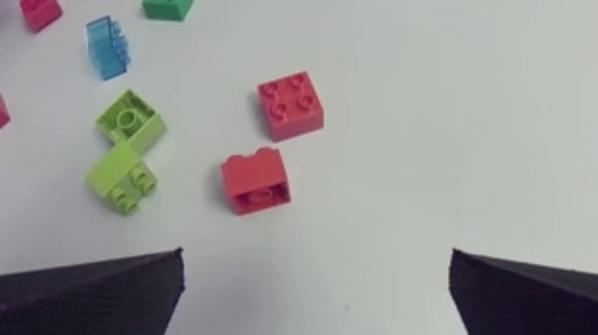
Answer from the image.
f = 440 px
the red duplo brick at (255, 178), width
31 mm
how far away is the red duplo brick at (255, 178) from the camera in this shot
219 mm
